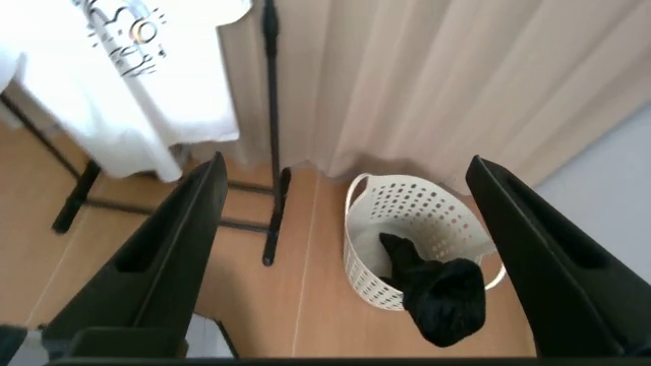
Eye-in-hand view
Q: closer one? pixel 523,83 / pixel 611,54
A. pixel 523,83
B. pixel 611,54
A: B.
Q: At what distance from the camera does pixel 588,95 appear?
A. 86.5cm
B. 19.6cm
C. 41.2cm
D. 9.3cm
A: A.
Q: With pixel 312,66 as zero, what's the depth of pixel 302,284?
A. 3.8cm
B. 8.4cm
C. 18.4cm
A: C.
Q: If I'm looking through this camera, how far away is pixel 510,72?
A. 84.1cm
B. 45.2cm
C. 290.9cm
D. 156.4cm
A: A.
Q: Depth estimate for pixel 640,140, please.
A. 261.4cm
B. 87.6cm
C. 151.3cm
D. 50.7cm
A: B.
